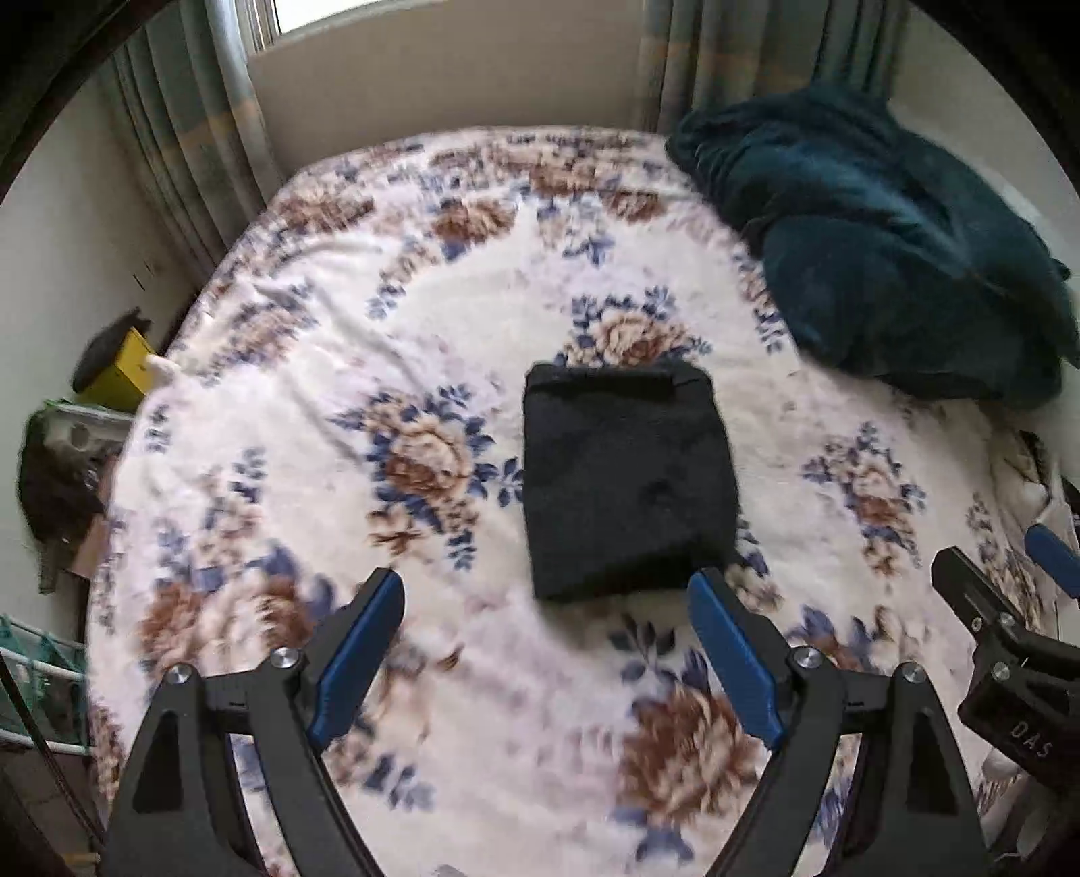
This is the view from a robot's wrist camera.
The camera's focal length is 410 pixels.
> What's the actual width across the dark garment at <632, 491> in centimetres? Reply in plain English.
Width-wise, the dark garment at <632, 491> comes in at 20.4 cm.
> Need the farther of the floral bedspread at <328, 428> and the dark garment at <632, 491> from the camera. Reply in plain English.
Between the floral bedspread at <328, 428> and the dark garment at <632, 491>, the more distant from the lens is the floral bedspread.
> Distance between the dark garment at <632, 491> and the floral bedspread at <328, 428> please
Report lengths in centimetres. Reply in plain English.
A string stretched from the dark garment at <632, 491> to the floral bedspread at <328, 428> would measure 35.0 cm.
